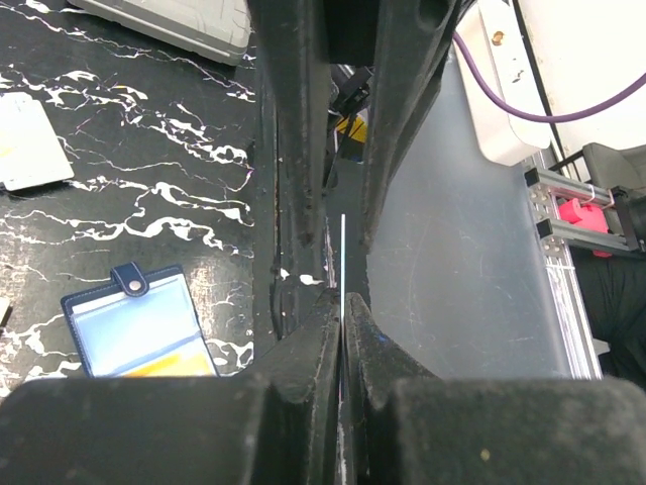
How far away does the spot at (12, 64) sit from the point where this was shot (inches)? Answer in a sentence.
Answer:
Along the camera's viewing axis, the spot at (12, 64) is 17.6 in out.
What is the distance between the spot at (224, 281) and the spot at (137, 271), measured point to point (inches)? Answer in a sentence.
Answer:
The straight-line distance between the spot at (224, 281) and the spot at (137, 271) is 3.8 in.
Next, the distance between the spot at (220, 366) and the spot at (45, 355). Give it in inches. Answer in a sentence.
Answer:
The Euclidean distance from the spot at (220, 366) to the spot at (45, 355) measures 5.8 in.
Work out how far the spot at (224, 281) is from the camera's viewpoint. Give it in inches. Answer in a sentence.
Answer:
Measured from the camera, the spot at (224, 281) is 18.5 in away.
